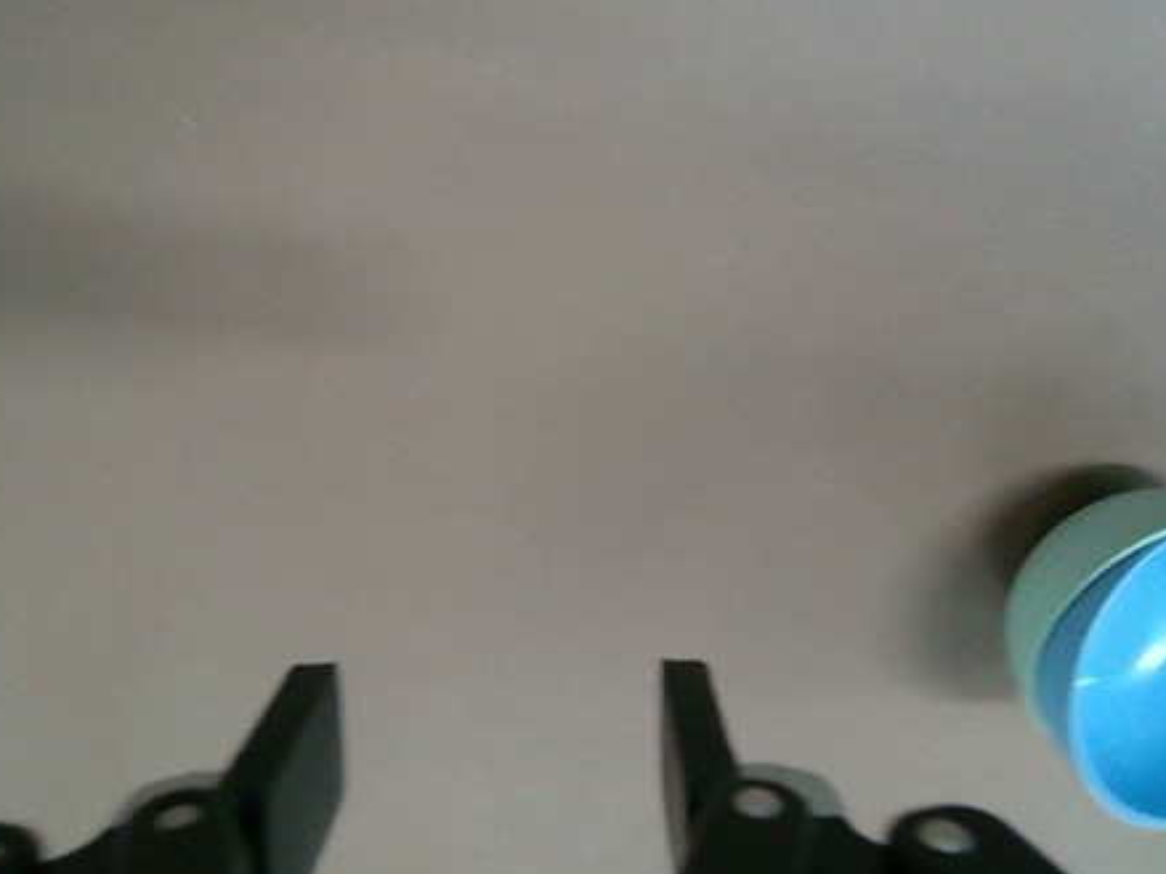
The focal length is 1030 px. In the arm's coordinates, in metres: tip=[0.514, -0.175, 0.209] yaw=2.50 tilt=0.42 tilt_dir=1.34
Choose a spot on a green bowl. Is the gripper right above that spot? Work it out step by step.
Green bowl: pixel (1050, 583)
Spot straight below the gripper: (422, 229)
Error right in the picture ~ 0.244 m
Error up in the picture ~ -0.165 m
Picture right, in the arm's axes = (cos(yaw), sin(yaw)) = (cos(2.50), sin(2.50)) = (-0.801, 0.598)
Picture up, in the arm's axes = (-sin(yaw), cos(yaw)) = (-0.598, -0.801)
Move = error right * picture right + error up * picture up = 0.244 * (-0.801, 0.598) + (-0.165) * (-0.598, -0.801) = (-0.097, 0.278) m
New position = tip + move = (0.514, -0.175) + (-0.097, 0.278) = (0.417, 0.103) m
Length of the move = sqrt((-0.097)**2 + 0.278**2) = 0.294 m
Lined up (within 0.02 m)? 0.294 >= 0.02, so no
